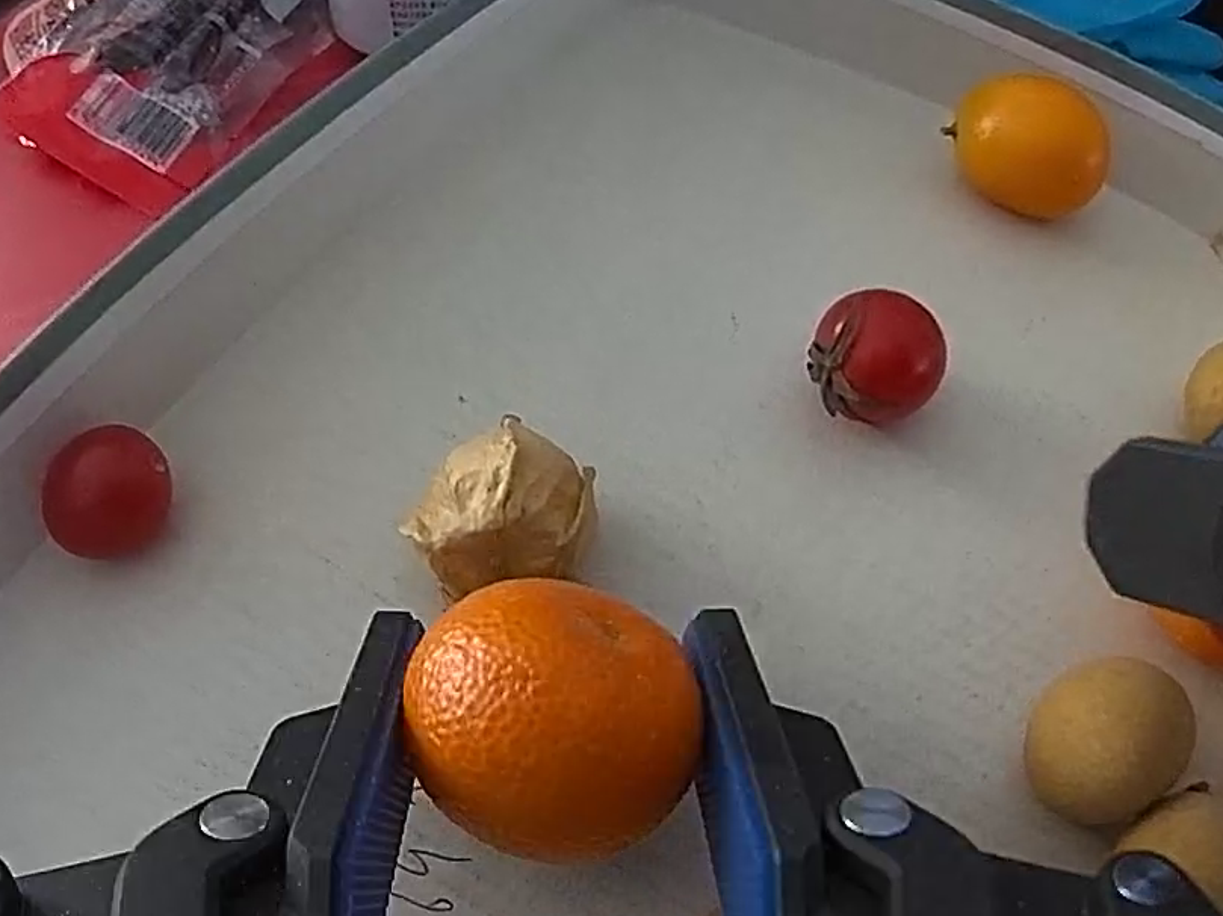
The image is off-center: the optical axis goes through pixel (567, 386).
<question>Please provide the camera-relative position of the mandarin as an (x, y, z) triple in cm, using the convention x right, y up, z forward.</question>
<answer>[0.0, -3.2, 9.0]</answer>
